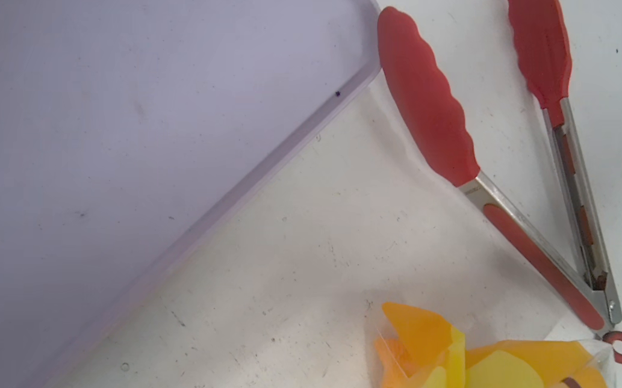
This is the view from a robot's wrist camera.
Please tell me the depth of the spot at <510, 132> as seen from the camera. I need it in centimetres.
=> The distance from the camera to the spot at <510, 132> is 27.6 cm.
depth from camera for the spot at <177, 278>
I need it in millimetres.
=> The spot at <177, 278> appears at a camera distance of 193 mm.
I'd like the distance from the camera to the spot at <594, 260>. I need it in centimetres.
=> From where the picture was taken, the spot at <594, 260> is about 25.7 cm away.
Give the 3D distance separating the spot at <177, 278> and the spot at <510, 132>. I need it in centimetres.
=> The 3D distance between the spot at <177, 278> and the spot at <510, 132> comes to 22.8 cm.
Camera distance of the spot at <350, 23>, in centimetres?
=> Measured from the camera, the spot at <350, 23> is 25.6 cm away.
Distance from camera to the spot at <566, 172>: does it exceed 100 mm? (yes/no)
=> yes
